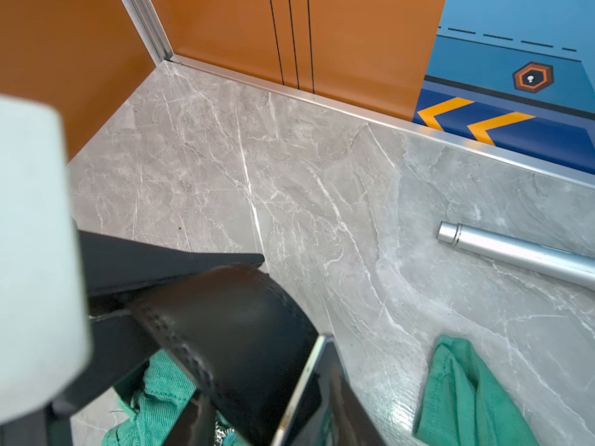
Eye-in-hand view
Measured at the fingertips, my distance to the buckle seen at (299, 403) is 10 millimeters.
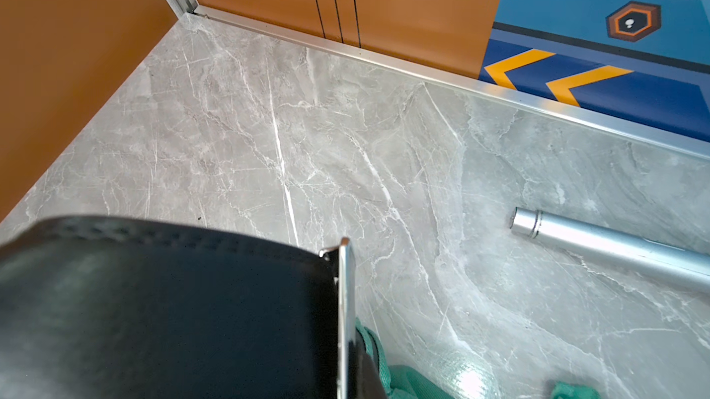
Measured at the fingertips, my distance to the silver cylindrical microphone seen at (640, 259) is 384 millimeters.
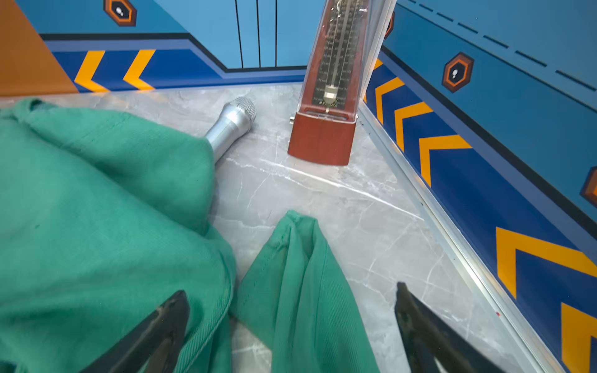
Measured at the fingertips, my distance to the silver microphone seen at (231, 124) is 264 millimeters.
